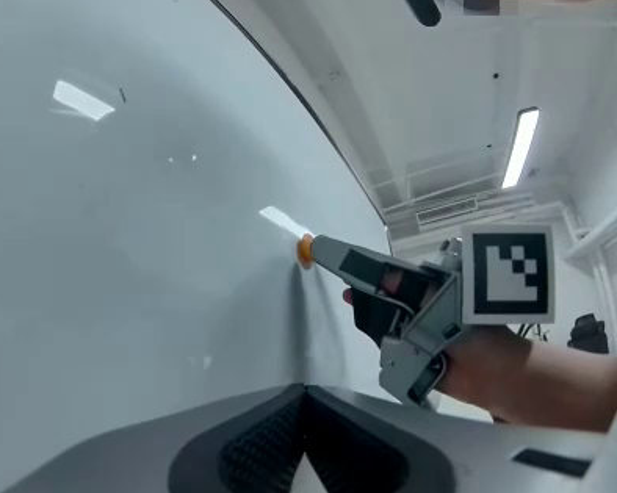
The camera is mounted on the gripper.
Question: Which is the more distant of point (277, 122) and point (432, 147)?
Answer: point (432, 147)

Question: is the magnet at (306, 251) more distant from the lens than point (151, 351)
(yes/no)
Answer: yes

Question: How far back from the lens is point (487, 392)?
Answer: approximately 13.7 cm

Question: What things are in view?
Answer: There is a whiteboard, a small orange object, a hand and arm with a grey gripper device, a black-and-white square marker, a ceiling light and a vent.

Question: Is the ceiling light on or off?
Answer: The ceiling light is on.

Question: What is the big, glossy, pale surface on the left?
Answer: Whiteboard

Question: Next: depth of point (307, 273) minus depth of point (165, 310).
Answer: approximately 14.2 cm

